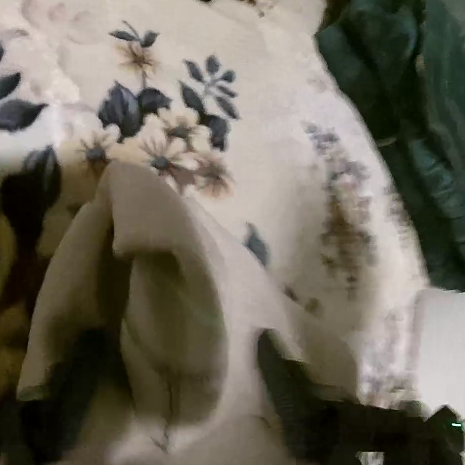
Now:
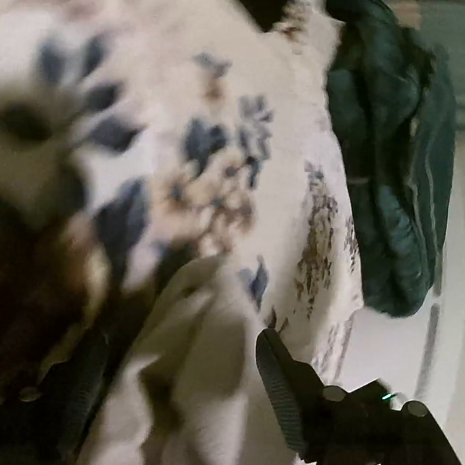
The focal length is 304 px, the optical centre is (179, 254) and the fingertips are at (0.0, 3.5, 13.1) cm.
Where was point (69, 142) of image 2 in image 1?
out of view
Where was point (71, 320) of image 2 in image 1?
out of view
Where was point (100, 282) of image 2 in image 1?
[12, 244]
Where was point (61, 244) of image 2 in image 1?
out of view
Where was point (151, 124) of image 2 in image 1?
[54, 100]
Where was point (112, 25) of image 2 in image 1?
[6, 33]
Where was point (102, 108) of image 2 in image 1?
out of view
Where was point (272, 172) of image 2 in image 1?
[248, 133]
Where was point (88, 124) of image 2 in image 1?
out of view
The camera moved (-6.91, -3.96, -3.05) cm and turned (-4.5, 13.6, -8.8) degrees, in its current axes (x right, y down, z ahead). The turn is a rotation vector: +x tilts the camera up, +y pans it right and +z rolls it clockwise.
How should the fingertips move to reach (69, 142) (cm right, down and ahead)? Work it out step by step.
In image 1: out of view, so can't triangulate
Depth by eye ≈ 11.2 cm
Right of the camera ≈ -4.5 cm
Down from the camera ≈ -4.6 cm
Offset = (right, down, depth) - fingertips = (-4.5, -4.6, 11.2) - (0.0, 3.5, 13.1) = (-4.5, -8.1, -1.9) cm
Between the fingers? no
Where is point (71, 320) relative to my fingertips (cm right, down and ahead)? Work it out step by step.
In image 1: out of view, so can't triangulate
Depth by eye ≈ 12.4 cm
Right of the camera ≈ -4.7 cm
Down from the camera ≈ 2.9 cm
Offset = (right, down, depth) - fingertips = (-4.7, 2.9, 12.4) - (0.0, 3.5, 13.1) = (-4.7, -0.6, -0.7) cm
Between the fingers? maybe
